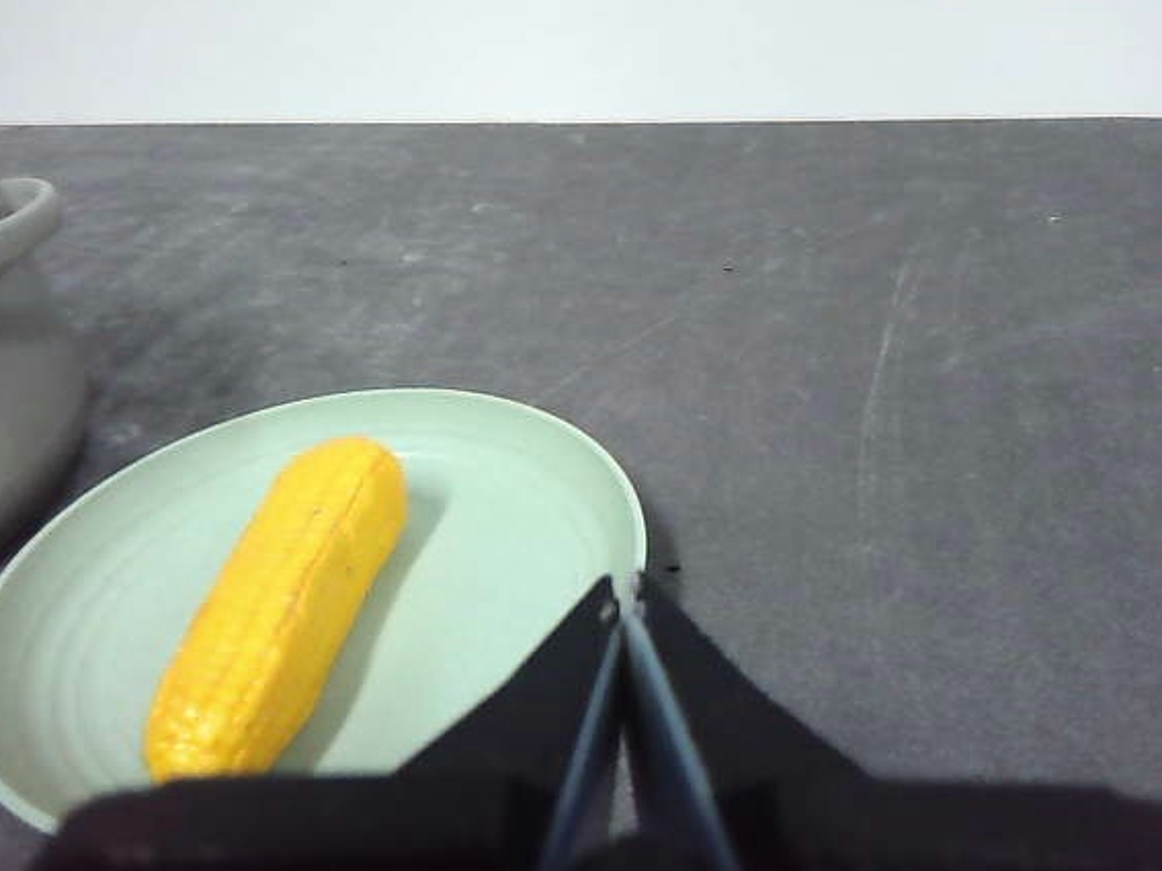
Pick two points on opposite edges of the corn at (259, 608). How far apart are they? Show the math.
Physical size ≈ 4.0 cm
Opposite edges: (213, 584), (341, 650)
Apparent size = √((341 − 213)² + (650 − 584)²) = 144 px
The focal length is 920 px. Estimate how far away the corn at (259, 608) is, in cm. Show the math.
Distance = focal length × physical size ÷ apparent size = 920 × 4.0 ÷ 144 = 25.6 cm
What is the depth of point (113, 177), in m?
0.712
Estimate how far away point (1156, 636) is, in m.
0.280
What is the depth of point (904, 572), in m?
0.308
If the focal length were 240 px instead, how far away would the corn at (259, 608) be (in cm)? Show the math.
Distance = focal length × physical size ÷ apparent size = 240 × 4.0 ÷ 144 = 6.7 cm
